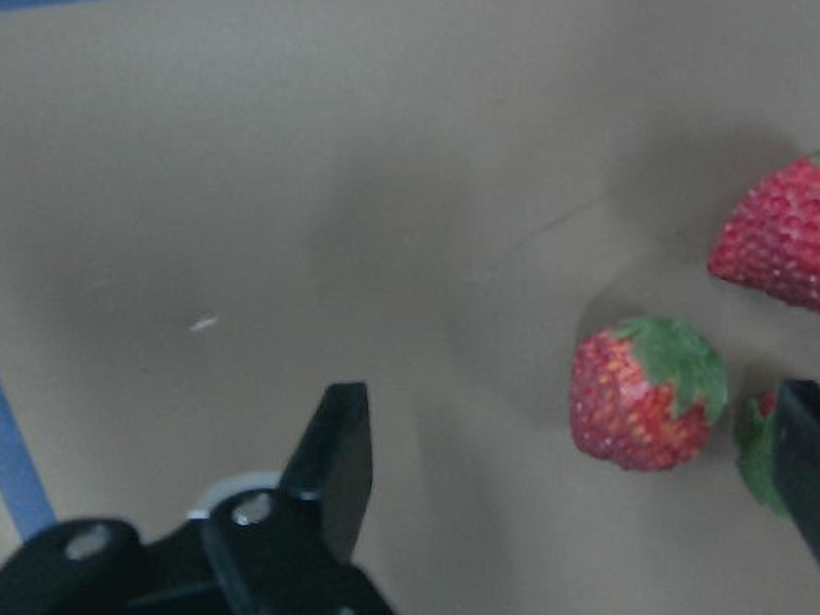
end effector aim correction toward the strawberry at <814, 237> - right by 4.4 cm, then up by 3.9 cm
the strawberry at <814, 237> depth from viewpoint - 14.5 cm
